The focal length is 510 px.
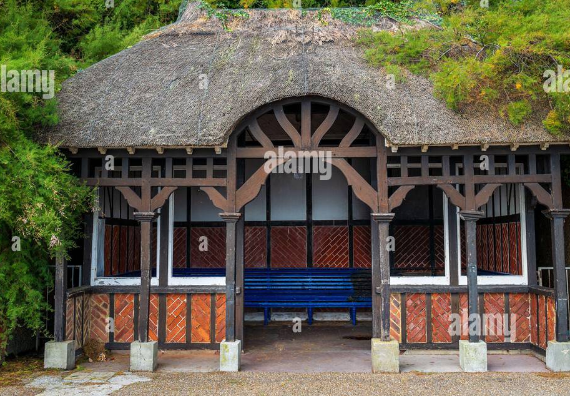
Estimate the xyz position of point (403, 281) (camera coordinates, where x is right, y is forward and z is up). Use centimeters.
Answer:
(179, 761, -125)

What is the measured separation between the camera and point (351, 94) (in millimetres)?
6616

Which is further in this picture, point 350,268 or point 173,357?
point 350,268

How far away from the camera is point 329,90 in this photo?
21.5ft

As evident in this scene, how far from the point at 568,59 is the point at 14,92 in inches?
274

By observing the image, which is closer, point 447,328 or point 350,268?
point 447,328

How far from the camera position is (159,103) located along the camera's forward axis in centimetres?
724

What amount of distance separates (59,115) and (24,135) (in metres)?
0.71

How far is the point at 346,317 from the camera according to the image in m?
10.2

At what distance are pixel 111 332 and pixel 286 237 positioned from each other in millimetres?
3942

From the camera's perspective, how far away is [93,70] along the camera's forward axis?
326 inches

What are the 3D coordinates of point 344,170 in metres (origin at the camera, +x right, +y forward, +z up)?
(0.81, 6.83, 0.38)

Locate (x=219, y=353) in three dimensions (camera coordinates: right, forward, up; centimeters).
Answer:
(-94, 733, -222)

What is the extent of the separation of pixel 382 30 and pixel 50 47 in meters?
5.87

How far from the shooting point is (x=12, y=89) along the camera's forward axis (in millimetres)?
6208

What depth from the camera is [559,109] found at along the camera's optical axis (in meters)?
6.41

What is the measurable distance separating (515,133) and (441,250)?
3.79 meters

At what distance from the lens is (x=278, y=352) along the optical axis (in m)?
7.65

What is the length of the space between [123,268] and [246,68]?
13.1 ft

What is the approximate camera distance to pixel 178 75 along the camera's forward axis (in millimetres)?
7988

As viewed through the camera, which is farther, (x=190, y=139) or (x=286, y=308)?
(x=286, y=308)
